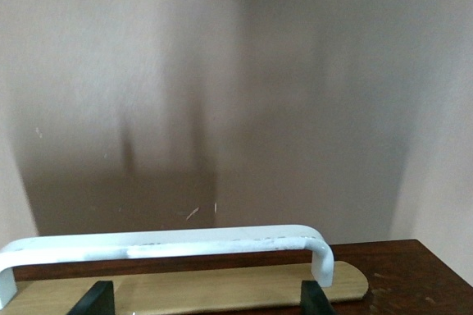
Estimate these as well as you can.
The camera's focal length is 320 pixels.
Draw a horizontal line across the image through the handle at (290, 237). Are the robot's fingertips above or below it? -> below
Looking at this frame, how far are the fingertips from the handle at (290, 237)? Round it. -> 5 centimeters
